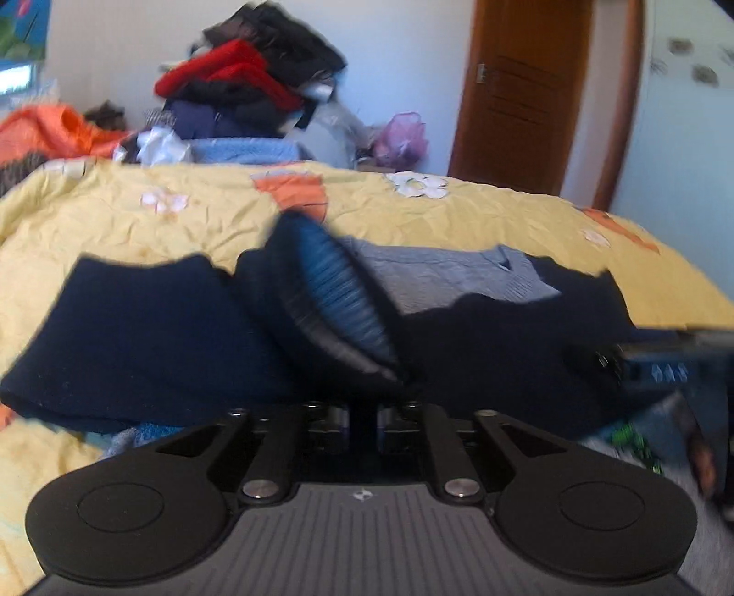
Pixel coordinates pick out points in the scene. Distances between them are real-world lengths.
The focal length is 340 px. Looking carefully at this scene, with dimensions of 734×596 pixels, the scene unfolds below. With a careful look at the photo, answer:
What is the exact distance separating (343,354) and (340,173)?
0.408 m

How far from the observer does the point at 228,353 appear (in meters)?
0.151

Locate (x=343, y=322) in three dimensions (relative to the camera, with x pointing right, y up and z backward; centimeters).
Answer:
(-0.6, -0.5, -11.0)

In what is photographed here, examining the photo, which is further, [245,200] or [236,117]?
[236,117]

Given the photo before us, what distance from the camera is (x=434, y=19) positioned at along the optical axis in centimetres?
150.7

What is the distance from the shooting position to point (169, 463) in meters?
0.060

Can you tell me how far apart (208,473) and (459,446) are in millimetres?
58

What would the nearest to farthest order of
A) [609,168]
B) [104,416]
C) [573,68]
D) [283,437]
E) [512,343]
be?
[283,437] < [104,416] < [512,343] < [609,168] < [573,68]

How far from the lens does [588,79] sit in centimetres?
160.7

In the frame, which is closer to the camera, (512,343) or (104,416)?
(104,416)

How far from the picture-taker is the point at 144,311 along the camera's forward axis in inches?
6.77

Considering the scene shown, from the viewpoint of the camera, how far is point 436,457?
0.232ft

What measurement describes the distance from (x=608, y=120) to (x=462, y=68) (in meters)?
1.043

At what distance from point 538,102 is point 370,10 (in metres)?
1.231

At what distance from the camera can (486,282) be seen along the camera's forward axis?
0.274m

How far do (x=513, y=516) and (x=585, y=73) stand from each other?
2742mm

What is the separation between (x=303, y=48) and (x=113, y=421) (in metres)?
1.858

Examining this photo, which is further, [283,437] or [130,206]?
[130,206]

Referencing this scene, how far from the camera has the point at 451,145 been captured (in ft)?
6.588

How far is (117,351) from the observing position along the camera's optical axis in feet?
0.493

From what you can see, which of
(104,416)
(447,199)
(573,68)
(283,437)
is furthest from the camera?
(573,68)

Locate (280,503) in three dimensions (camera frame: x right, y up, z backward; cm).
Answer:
(-1.5, -3.7, -5.5)

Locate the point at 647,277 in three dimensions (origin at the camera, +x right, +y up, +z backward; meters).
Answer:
(0.389, 0.039, -0.346)
